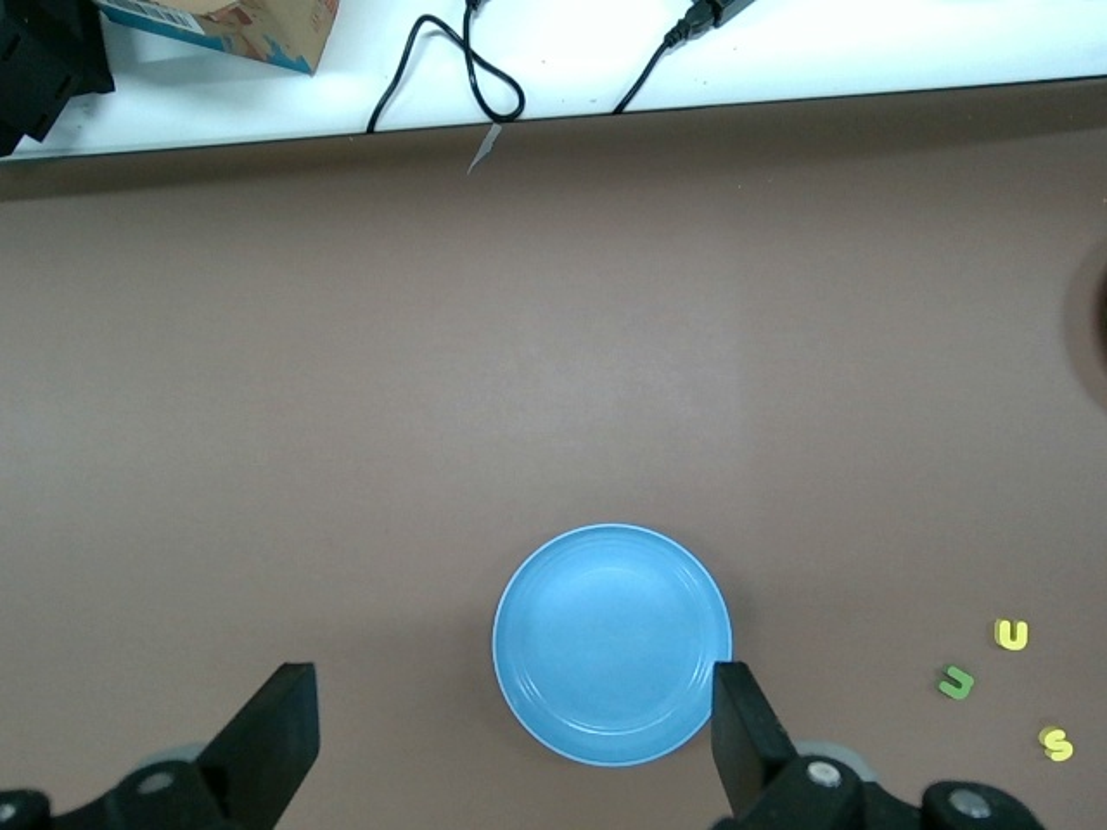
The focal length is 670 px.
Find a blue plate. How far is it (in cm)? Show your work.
Position in the image: (613, 623)
Endpoints: (568, 755), (651, 532)
Span in the image = sqrt((651 - 568)**2 + (755 - 532)**2) = 238 px
True span ~ 19.8 cm
Depth = focal length * true span / span in the image = 670 * 19.8 / 238 = 55.7 cm
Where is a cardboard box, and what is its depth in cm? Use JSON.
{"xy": [282, 33], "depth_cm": 57.2}
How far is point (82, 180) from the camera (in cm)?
62.2
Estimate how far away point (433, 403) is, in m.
0.598
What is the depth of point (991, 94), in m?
0.613
